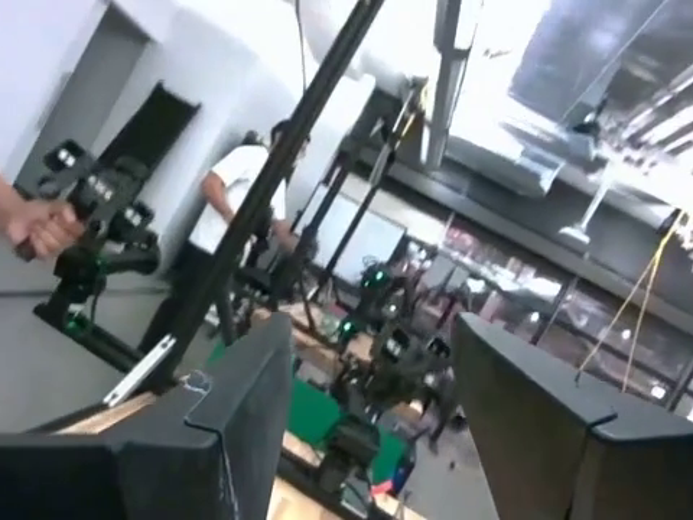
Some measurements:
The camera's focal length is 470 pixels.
**Question:** Compare the depth of the spot at (533, 207) and the spot at (472, 111); which is closer to the camera?
**Answer:** The spot at (472, 111).

**Question:** Is it the spot at (628, 224) or the spot at (679, 64) that's closer to the camera?
**Answer:** The spot at (679, 64).

**Question:** Estimate the distance between the camera and the spot at (637, 44).
**Answer:** 2.41 m.

**Question:** Guess how far the spot at (12, 402) is from the lens.
**Answer:** 2.01 m.

**Question:** Let me know the depth of the spot at (413, 200).
**Answer:** 4.89 m.

**Question:** Tell me the distance between the spot at (533, 207) and the spot at (12, 402).
**Answer:** 4.42 m.

